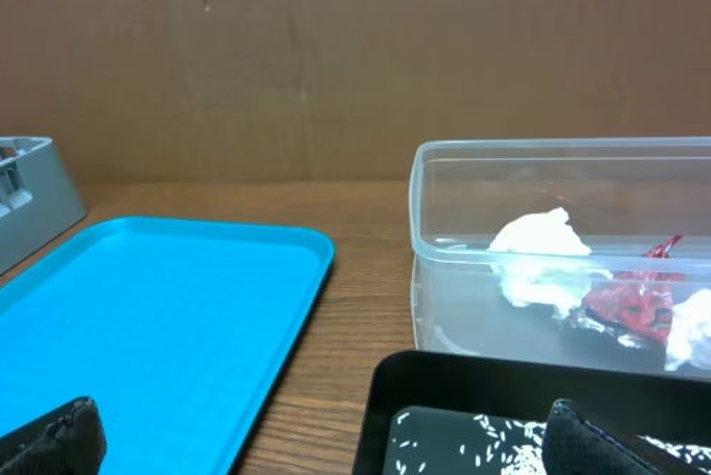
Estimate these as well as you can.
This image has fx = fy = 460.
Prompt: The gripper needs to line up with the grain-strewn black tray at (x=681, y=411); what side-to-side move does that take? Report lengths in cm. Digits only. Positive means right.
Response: 20.3

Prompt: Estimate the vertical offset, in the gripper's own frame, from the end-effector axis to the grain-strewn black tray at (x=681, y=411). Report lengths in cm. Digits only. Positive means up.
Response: -11.6

